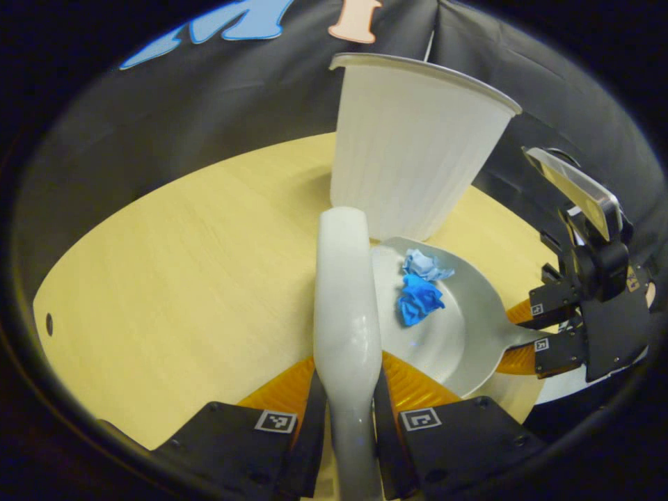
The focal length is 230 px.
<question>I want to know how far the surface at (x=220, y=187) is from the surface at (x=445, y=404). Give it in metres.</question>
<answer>~0.458 metres.</answer>
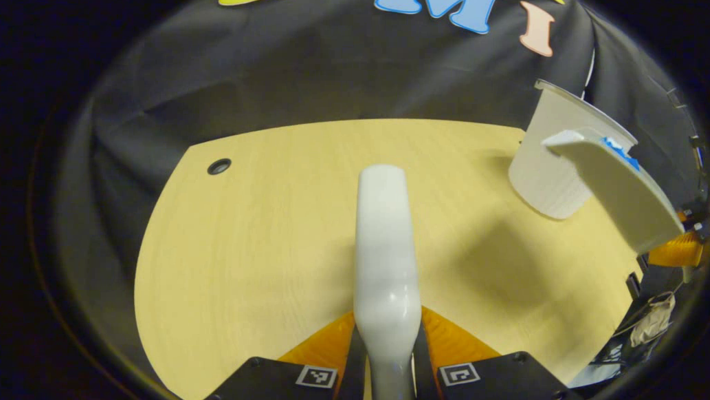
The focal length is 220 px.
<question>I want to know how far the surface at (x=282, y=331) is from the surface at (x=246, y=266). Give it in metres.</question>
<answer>~0.092 metres.</answer>
